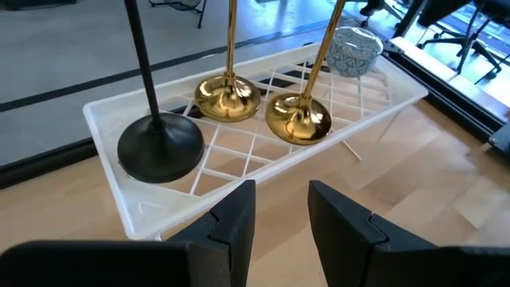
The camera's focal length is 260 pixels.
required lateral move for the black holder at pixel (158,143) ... left
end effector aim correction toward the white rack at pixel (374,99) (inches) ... 4.9 to the right, 0.2 up
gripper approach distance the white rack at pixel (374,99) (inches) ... 7.8
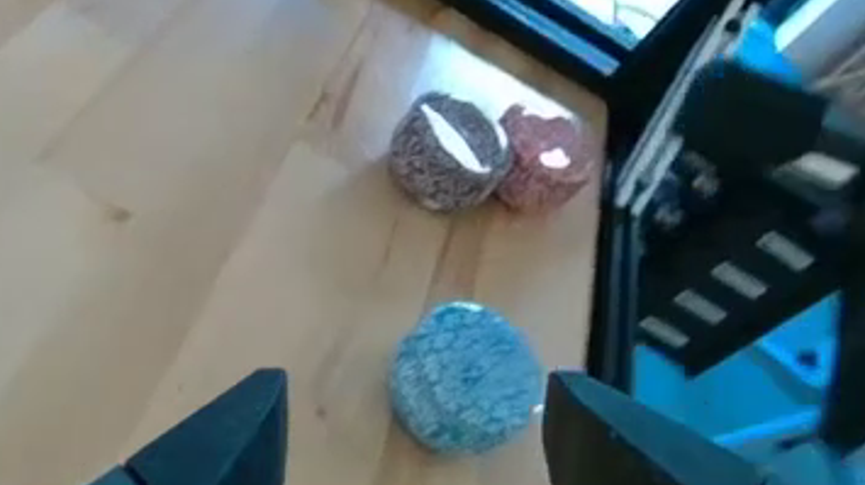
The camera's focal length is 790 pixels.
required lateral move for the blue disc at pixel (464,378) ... right
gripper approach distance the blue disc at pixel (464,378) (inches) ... 7.5
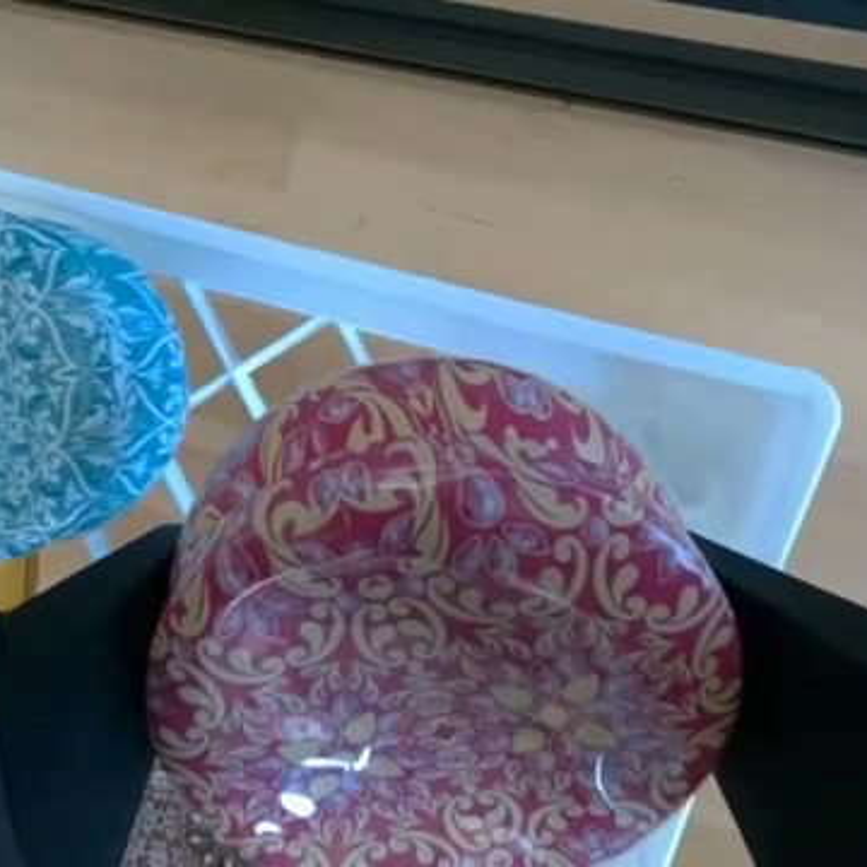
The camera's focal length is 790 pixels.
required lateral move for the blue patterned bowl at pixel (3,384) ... left
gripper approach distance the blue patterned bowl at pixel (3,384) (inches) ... 1.1
